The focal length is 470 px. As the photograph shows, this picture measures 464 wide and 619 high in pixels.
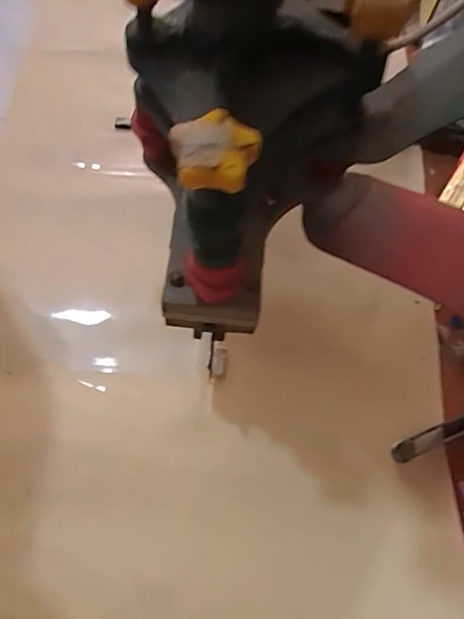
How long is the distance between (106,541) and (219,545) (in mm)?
86

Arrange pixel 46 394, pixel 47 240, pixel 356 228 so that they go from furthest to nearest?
pixel 47 240 > pixel 46 394 > pixel 356 228

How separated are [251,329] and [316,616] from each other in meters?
0.21

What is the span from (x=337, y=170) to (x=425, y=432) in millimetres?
230

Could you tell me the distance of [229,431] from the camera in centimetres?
40.5

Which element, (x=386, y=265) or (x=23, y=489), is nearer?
(x=386, y=265)

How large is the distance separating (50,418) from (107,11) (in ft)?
1.95

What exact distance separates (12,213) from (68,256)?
84mm

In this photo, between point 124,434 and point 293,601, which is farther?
point 124,434

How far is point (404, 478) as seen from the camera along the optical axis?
0.39 metres

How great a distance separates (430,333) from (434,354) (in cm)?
2.0

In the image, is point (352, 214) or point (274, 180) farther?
point (352, 214)

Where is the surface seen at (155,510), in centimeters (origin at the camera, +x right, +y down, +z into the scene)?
(-6.0, 15.7, 37.1)

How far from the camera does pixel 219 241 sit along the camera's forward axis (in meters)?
0.27

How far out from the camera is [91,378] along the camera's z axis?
1.366ft

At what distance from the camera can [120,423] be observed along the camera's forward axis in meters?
0.40

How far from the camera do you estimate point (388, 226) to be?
347 millimetres

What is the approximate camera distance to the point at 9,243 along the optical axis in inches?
19.29

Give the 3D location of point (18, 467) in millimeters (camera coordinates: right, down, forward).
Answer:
(-172, 127, 380)

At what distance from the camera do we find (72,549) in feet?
1.17

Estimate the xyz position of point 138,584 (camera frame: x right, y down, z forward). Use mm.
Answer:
(-69, 202, 349)

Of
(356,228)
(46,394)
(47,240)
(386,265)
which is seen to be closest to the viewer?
(386,265)

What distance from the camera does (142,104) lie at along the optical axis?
0.31m
